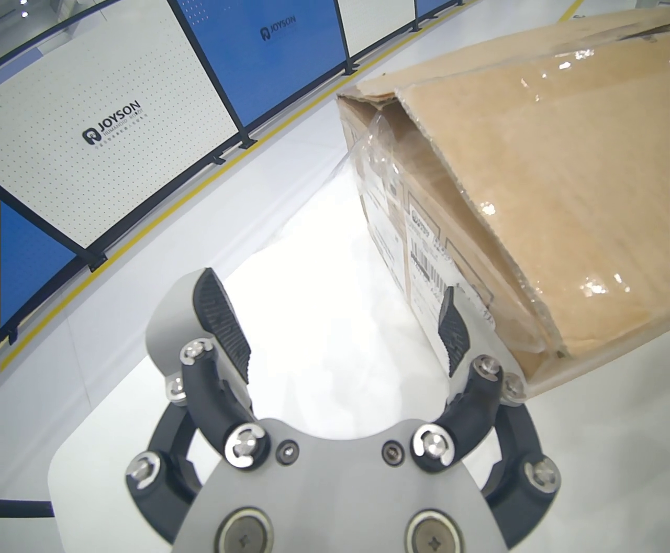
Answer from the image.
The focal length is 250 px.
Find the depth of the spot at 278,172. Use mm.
1818 mm.
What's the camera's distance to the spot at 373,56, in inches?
109.1 in.
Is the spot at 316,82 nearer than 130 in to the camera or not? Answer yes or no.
Yes.
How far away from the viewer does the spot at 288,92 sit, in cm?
232.7 cm.
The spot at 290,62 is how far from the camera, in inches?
86.6 in.
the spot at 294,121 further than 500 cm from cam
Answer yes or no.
No.
